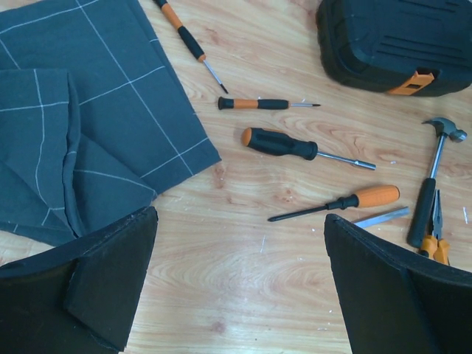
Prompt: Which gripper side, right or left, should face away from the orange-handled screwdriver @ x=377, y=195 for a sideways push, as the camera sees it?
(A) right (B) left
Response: B

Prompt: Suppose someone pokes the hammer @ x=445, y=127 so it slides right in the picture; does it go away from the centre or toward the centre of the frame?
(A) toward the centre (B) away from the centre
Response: B

